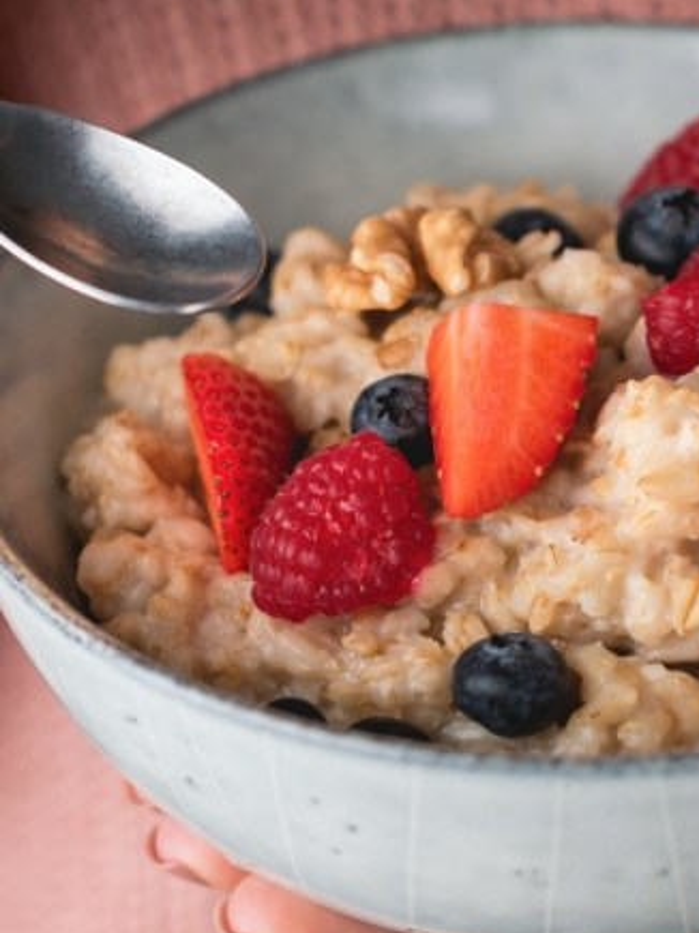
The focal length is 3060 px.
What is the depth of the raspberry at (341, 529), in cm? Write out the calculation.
Edges: (352, 436), (352, 615)
Real span ≈ 2.0 cm
Span in the image = 615 - 436 = 179 px
Depth = focal length · real span / span in the image = 3060 · 2.0 / 179 = 34.2 cm
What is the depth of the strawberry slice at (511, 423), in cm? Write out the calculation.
Edges: (476, 301), (476, 518)
Real span ≈ 2.5 cm
Span in the image = 518 - 301 = 217 px
Depth = focal length · real span / span in the image = 3060 · 2.5 / 217 = 35.3 cm
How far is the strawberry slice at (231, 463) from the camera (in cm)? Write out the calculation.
Edges: (201, 353), (245, 572)
Real span ≈ 2.7 cm
Span in the image = √((245 - 201)² + (572 - 353)²) = 223 px
Depth = focal length · real span / span in the image = 3060 · 2.7 / 223 = 37.0 cm
